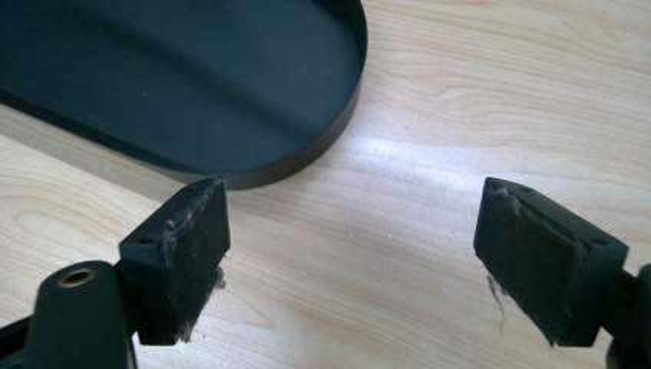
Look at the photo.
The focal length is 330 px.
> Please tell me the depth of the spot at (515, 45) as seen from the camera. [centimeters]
20.7 cm from the camera.
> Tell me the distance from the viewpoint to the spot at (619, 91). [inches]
Depth: 7.8 in.
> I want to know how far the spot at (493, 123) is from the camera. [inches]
Looks like 7.6 in.
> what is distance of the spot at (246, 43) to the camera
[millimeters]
206 mm or so.
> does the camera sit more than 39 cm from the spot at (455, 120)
No.
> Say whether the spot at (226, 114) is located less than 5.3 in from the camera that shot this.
No.
